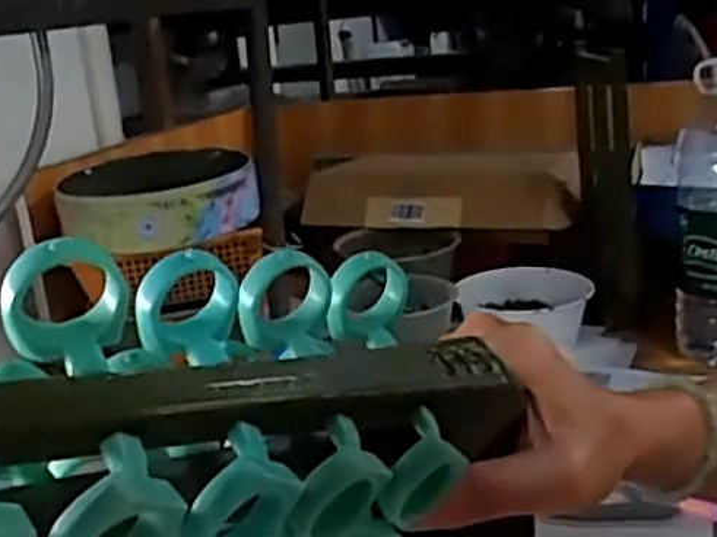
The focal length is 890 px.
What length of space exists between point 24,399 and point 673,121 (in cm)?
119.7

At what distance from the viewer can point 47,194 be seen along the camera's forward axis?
1183mm

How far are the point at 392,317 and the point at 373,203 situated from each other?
0.99 meters

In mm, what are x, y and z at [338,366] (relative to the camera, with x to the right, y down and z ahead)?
(-6, 27, 243)

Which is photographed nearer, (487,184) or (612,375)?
(612,375)

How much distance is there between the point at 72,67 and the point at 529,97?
769 mm

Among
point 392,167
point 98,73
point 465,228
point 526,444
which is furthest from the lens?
point 98,73

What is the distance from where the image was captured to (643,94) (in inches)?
48.26

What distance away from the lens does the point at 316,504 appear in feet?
0.73

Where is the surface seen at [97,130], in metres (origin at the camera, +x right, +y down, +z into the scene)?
(-0.475, -0.251, 1.617)

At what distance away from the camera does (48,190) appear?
1183mm

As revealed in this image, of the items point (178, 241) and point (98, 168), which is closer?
point (178, 241)

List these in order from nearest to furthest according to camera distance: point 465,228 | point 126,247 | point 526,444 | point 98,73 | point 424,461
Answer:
1. point 424,461
2. point 526,444
3. point 126,247
4. point 465,228
5. point 98,73

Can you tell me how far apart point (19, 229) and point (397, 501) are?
1098mm

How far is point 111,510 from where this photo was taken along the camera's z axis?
6.87 inches

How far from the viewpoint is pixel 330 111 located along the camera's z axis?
1.58 metres

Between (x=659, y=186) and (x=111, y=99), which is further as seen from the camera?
(x=111, y=99)

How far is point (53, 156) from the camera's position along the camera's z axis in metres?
1.60

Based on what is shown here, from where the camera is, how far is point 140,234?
3.533ft

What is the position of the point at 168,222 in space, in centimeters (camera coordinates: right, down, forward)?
(-23.0, -5.6, 107.7)

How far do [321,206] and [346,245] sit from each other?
0.276ft

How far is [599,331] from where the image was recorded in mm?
1093

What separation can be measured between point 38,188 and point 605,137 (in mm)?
785
